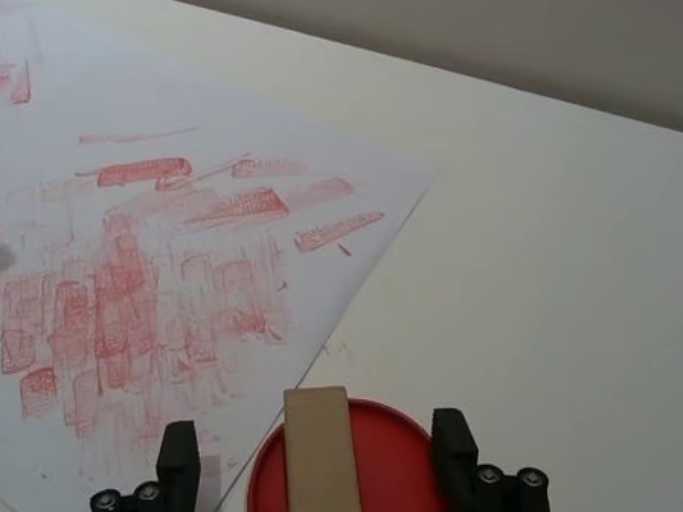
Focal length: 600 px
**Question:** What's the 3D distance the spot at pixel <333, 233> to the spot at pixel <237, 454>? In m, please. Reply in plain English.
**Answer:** Straight-line distance, the spot at pixel <333, 233> to the spot at pixel <237, 454>: 0.103 m.

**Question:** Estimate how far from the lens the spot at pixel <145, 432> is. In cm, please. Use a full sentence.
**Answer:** From where the picture was taken, the spot at pixel <145, 432> is about 20.0 cm away.

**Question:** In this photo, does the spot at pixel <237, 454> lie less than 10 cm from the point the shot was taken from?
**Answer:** nope

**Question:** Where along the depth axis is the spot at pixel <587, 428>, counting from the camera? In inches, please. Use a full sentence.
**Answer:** From where the picture was taken, the spot at pixel <587, 428> is about 8.6 in away.

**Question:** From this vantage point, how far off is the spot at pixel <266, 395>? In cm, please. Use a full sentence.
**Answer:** Along the camera's viewing axis, the spot at pixel <266, 395> is 21.3 cm out.

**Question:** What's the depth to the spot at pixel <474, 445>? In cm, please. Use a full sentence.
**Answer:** From the lens, the spot at pixel <474, 445> is about 16.3 cm away.

